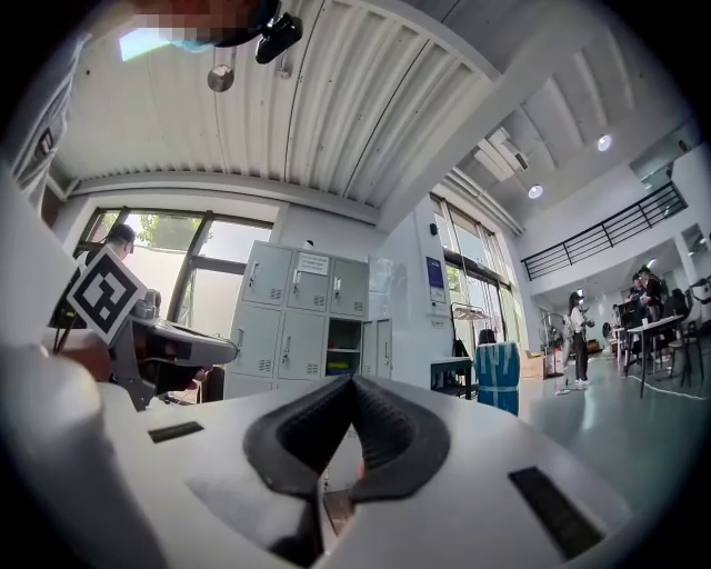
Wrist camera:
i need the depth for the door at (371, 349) 107 centimeters
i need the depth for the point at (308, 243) 123 centimeters
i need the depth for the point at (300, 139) 123 centimeters
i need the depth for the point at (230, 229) 163 centimeters
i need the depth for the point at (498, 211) 399 centimeters
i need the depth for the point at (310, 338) 102 centimeters
